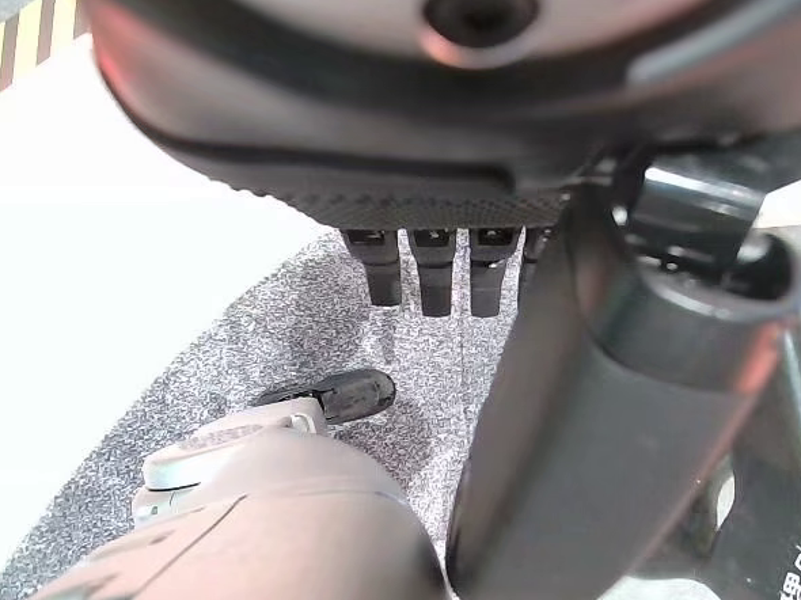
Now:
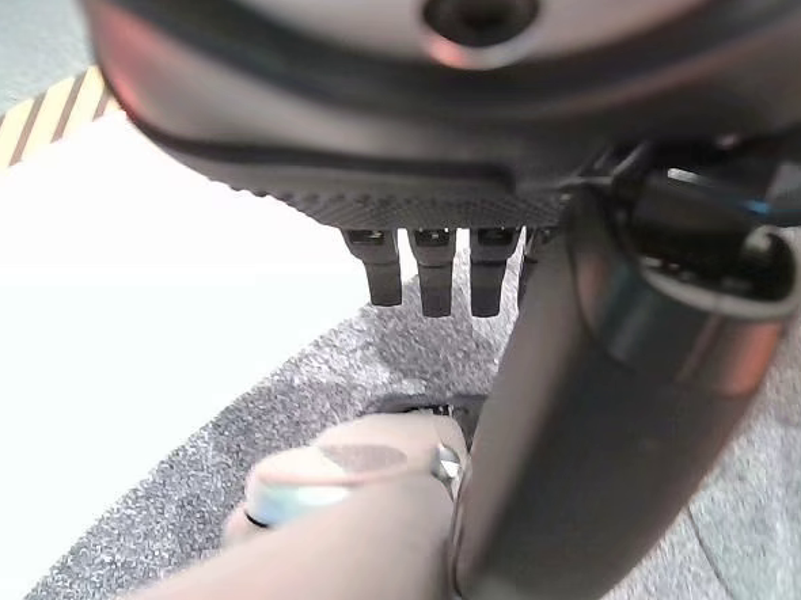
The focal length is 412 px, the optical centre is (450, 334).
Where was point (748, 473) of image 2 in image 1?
hidden
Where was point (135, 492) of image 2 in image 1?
[38, 529]
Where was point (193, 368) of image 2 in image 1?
[62, 407]
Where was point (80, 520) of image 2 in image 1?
out of view
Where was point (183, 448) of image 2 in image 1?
[74, 481]
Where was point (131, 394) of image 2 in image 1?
[6, 444]
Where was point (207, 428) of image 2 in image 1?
[91, 458]
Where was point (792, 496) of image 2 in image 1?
hidden
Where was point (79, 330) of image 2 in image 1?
out of view
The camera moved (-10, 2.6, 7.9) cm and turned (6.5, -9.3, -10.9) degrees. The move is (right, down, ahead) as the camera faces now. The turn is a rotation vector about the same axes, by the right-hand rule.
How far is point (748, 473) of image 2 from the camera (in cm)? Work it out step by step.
In image 1: hidden, so can't triangulate
Depth by eye ≈ 52.0 cm
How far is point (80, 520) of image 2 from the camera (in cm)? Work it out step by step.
In image 1: out of view, so can't triangulate
Depth by eye ≈ 44.9 cm
